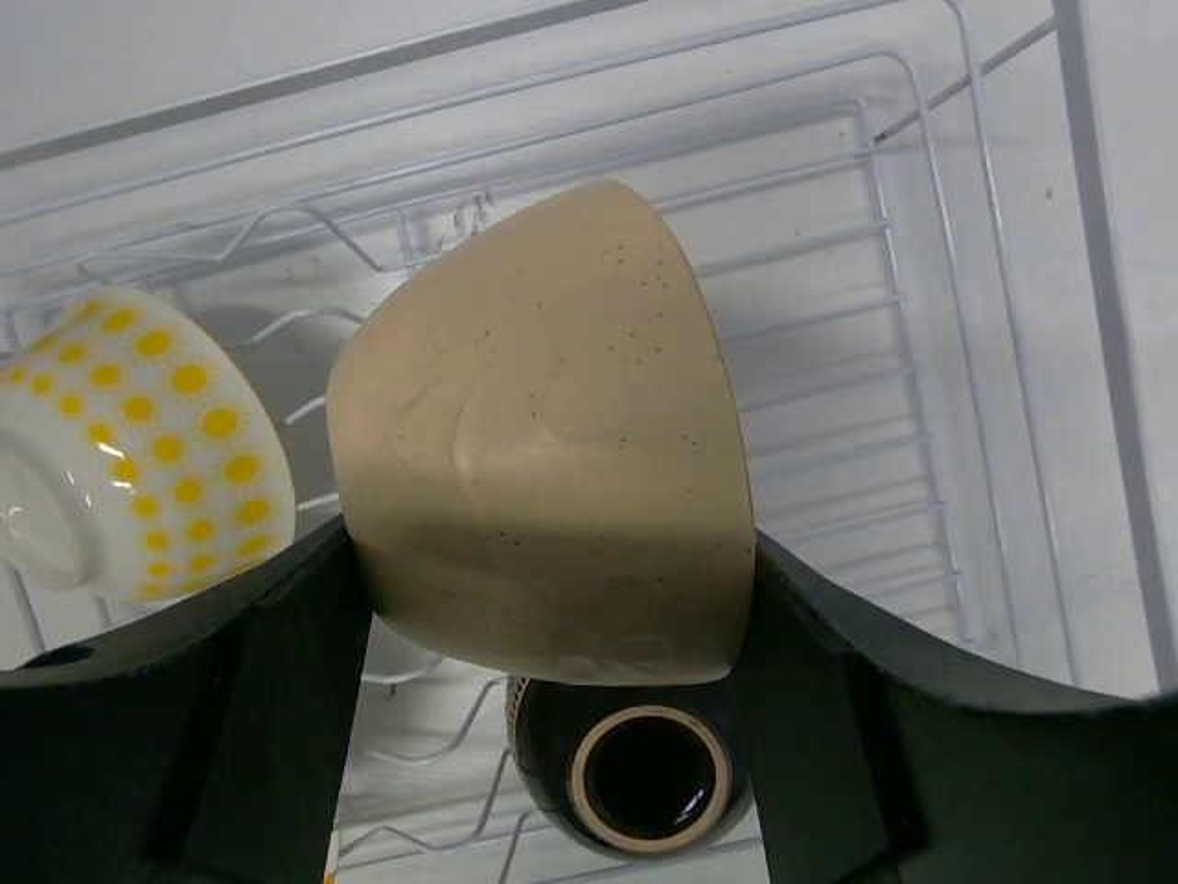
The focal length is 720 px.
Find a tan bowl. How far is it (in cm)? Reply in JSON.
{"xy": [538, 450], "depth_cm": 11.0}
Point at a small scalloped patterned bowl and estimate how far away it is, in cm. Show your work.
Pixel: (144, 474)
Opposite edges: (148, 295), (148, 601)
Size in pixels = 601 - 295 = 306 px
Real size ≈ 10.2 cm
Distance = focal length × real size / size in pixels = 720 × 10.2 / 306 = 24.0 cm
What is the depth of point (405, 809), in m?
0.34
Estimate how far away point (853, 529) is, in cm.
32.2
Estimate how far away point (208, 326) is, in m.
0.32
